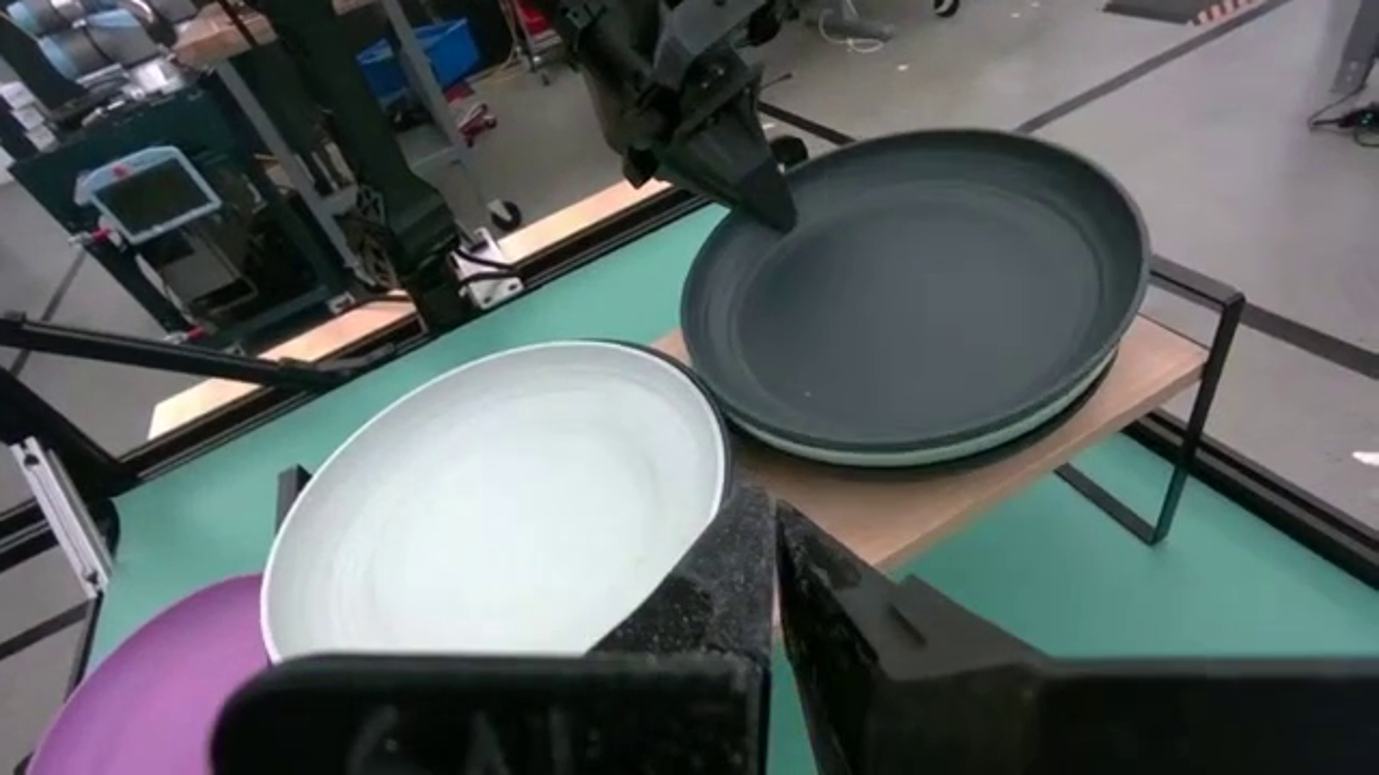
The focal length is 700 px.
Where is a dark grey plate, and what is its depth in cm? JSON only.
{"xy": [897, 326], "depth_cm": 31.6}
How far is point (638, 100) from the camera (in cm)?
34.6
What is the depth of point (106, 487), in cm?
64.6
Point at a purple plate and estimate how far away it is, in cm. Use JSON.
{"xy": [132, 728], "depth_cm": 46.2}
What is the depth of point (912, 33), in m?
3.036
